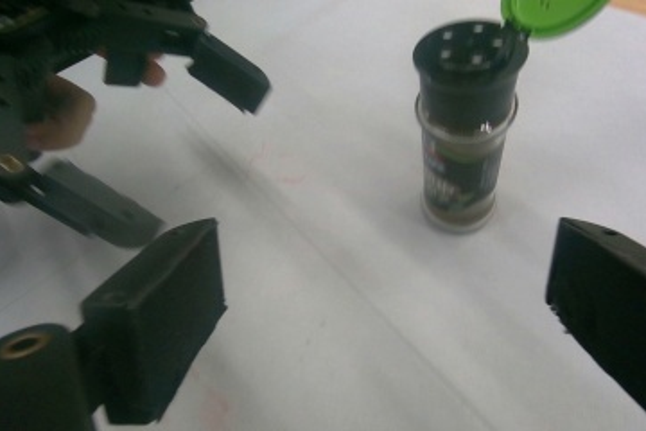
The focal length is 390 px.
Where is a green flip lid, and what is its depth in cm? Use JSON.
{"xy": [544, 18], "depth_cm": 13.9}
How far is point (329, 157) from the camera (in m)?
0.27
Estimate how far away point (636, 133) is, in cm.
23.3
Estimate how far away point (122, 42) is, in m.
0.17
